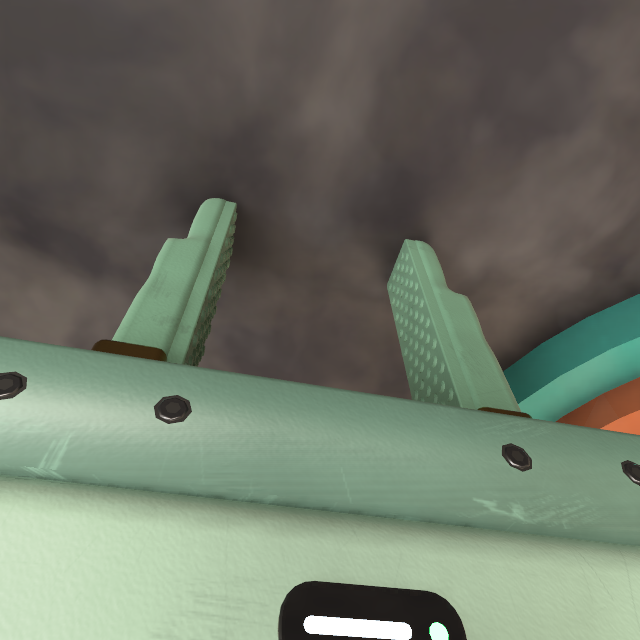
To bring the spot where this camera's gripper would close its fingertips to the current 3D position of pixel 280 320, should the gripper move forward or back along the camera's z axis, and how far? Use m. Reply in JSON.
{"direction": "forward", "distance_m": 0.021}

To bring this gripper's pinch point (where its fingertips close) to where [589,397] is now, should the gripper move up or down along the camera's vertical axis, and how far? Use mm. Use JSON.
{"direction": "down", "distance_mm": 55}

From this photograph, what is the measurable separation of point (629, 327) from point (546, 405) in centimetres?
4.1

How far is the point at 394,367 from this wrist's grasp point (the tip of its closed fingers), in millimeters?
67

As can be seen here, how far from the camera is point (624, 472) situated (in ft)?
0.227

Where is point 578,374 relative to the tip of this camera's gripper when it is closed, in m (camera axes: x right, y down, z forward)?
(0.097, 0.045, 0.014)

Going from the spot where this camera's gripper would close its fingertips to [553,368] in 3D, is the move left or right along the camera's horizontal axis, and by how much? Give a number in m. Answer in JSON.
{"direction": "right", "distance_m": 0.091}

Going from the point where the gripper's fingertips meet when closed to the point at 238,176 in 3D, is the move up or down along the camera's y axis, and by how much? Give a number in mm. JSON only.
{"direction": "up", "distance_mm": 19}

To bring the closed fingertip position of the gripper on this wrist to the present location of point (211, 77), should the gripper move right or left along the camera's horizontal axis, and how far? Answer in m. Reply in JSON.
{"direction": "left", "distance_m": 0.028}

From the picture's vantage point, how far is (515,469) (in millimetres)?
65

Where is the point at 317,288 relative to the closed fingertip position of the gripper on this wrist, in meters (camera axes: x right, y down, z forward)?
(0.000, 0.013, 0.012)

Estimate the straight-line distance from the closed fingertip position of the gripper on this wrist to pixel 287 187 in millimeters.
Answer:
22

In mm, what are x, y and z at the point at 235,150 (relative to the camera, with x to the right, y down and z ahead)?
(-25, -50, 131)

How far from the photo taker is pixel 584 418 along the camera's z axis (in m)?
0.172

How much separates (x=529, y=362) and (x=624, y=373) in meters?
0.032

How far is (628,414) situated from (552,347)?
0.111ft

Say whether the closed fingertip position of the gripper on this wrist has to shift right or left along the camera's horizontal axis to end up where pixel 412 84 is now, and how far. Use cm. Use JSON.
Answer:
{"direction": "right", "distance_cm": 2.6}

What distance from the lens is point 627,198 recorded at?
0.463ft

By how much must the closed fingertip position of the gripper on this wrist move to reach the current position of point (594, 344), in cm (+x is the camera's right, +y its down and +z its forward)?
(10.2, 3.4, 1.2)

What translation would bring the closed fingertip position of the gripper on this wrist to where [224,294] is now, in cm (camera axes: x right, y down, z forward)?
(-3.4, 1.6, 1.3)
